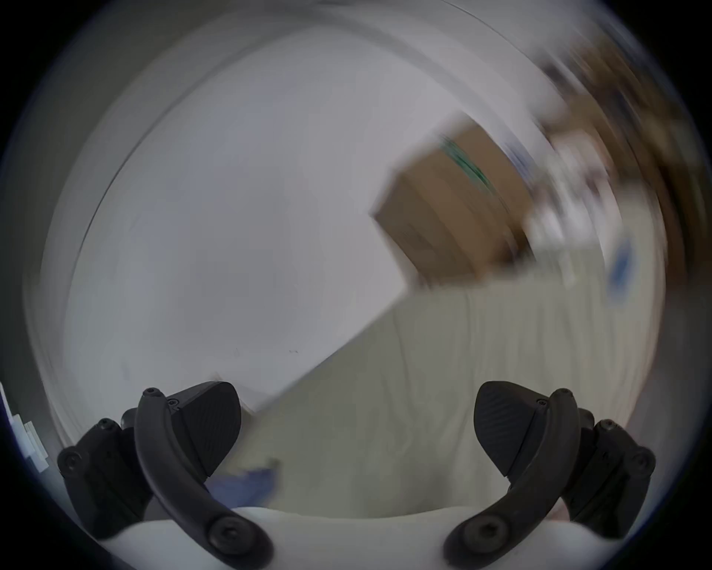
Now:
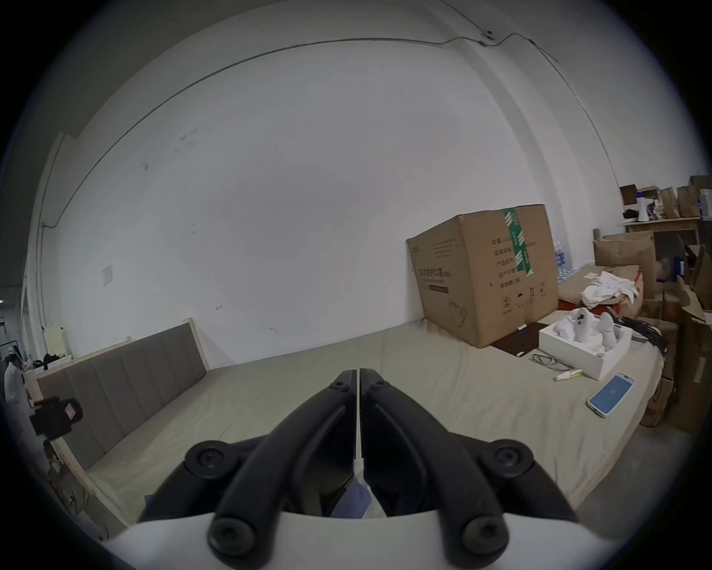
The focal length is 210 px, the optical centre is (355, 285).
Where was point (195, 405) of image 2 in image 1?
[253, 449]
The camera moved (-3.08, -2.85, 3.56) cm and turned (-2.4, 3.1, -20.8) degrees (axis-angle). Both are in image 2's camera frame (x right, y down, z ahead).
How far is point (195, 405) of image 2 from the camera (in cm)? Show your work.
Match in image 1: (253, 449)
Lens distortion: too large to triangulate
Estimated depth ≈ 66.0 cm
